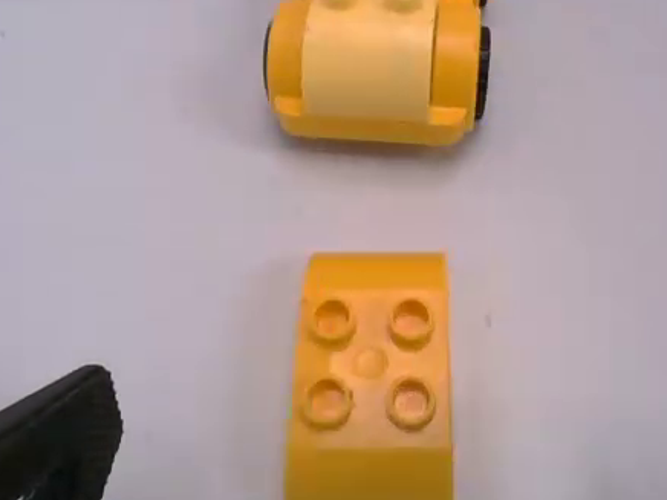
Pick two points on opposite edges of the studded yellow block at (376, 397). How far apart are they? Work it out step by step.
Actual size ≈ 3.0 cm
Edges: (292, 397), (450, 397)
Apparent size = 450 - 292 = 158 px
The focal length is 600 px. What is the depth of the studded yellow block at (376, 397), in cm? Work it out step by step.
Depth = focal length × actual size / apparent size = 600 × 3.0 / 158 = 11.4 cm
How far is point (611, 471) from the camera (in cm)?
12.9
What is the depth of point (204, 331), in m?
0.146
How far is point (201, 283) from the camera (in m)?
0.153
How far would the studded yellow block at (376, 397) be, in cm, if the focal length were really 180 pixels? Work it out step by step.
Depth = focal length × actual size / apparent size = 180 × 3.0 / 158 = 3.4 cm
